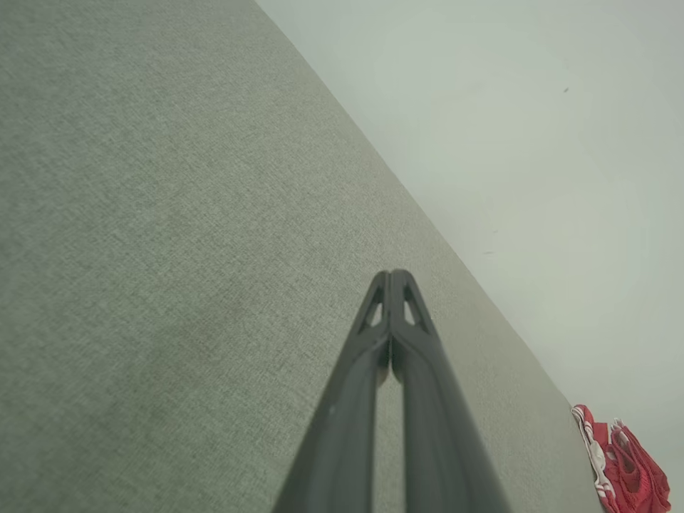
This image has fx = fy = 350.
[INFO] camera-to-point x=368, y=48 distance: 56.1 centimeters
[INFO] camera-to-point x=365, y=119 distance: 60.9 centimeters
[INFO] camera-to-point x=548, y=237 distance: 61.8 centimeters
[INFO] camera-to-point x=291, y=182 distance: 30.6 centimeters
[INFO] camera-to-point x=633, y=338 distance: 66.5 centimeters
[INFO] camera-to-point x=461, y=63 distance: 53.5 centimeters
